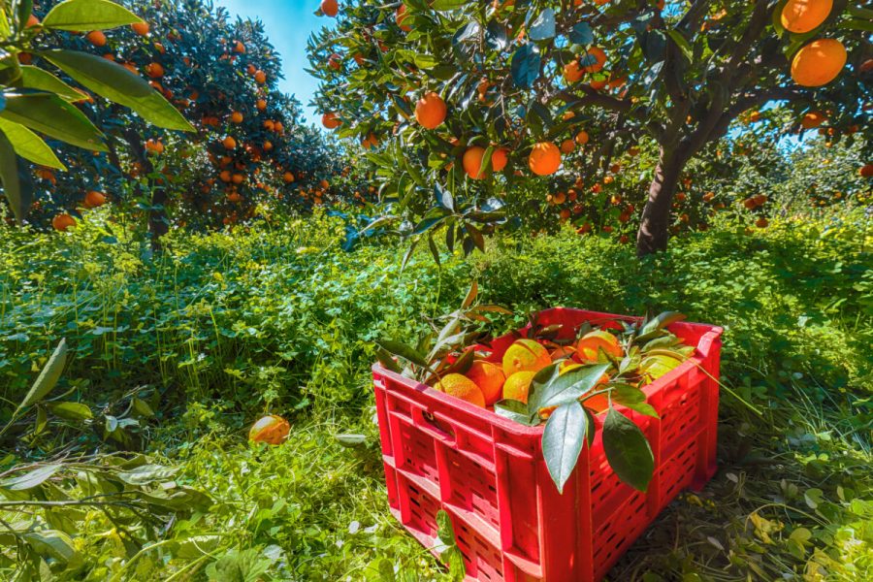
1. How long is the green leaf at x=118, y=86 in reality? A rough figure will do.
10 cm
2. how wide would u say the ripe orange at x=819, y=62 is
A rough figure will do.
6 cm
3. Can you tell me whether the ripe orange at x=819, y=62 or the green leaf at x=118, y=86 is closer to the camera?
the green leaf
